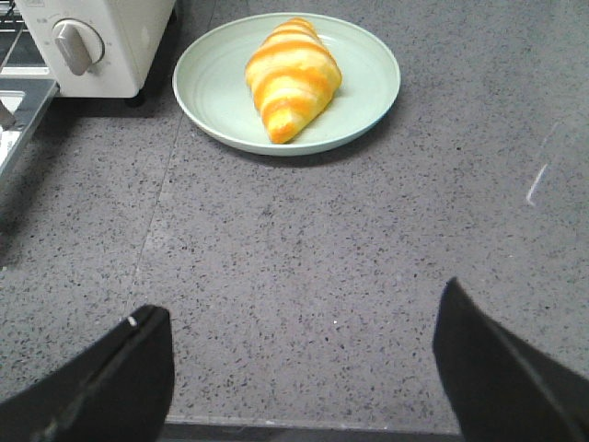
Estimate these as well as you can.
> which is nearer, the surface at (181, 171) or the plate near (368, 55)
surface at (181, 171)
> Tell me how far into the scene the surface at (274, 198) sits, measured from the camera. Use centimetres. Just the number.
34.4
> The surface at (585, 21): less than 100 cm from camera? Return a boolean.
True
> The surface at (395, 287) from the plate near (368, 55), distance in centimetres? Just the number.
23.9
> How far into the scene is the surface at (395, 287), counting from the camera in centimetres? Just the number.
29.4
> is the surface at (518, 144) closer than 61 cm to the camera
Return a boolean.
True
